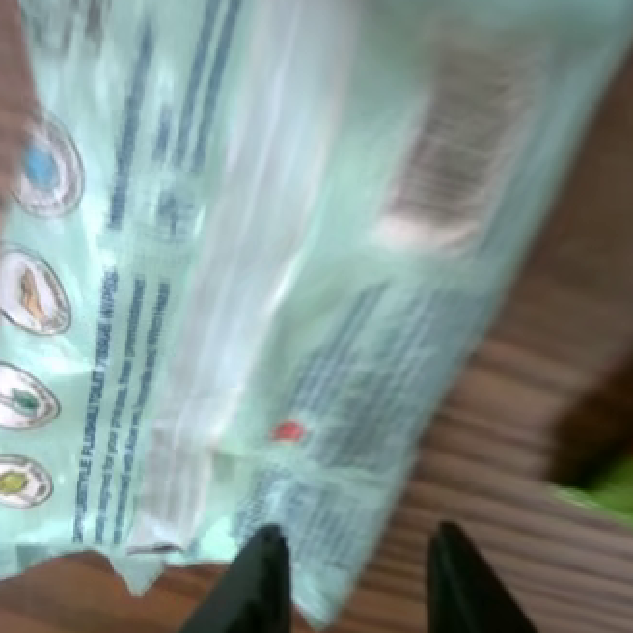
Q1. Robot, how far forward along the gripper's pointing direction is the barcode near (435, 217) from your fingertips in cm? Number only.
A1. 3.4

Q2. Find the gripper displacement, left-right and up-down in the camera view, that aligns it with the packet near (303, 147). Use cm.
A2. 0.8 left, then 5.5 up

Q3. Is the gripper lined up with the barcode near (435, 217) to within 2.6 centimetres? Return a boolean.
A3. False

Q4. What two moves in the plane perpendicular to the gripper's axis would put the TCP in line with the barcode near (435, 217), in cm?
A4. 1.3 right, then 4.3 up

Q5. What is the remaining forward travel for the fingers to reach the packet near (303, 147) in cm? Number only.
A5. 3.2

